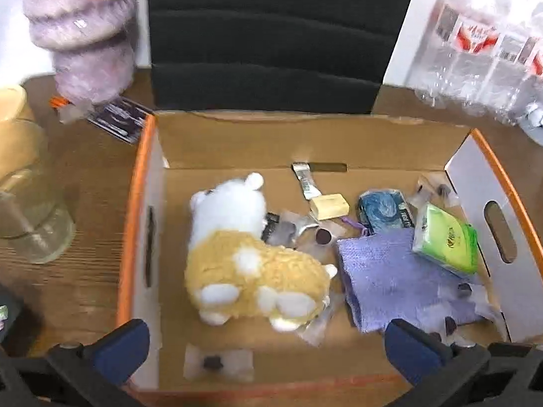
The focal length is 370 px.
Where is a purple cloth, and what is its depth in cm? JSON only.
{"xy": [388, 282], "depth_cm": 28.8}
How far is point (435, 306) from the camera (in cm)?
28.5
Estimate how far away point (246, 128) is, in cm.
32.4
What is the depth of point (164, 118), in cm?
30.3
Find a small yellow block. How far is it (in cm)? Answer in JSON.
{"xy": [329, 205], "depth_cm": 33.1}
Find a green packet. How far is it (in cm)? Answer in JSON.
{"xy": [443, 239], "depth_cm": 29.8}
